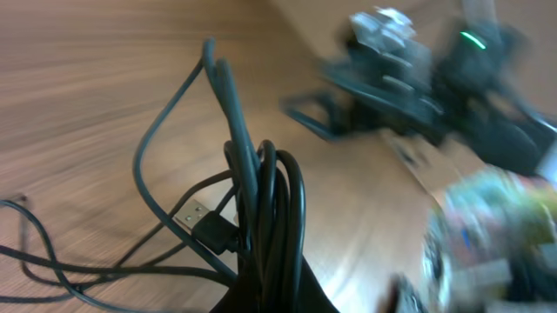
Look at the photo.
- Along the viewing direction, how far away is point (402, 83)? I need it in mm. Reply in plain English.
- Close to 243 mm.
- Along the viewing direction, how far away is point (445, 138)? I need it in mm. Reply in plain English.
- Close to 315 mm.
- Along the viewing direction, how far away is point (42, 98)? I need it in mm. Reply in plain English.
- Close to 322 mm.
- Along the viewing direction, how far away is point (84, 221)? I need it in mm. Reply in plain English.
- Close to 288 mm.
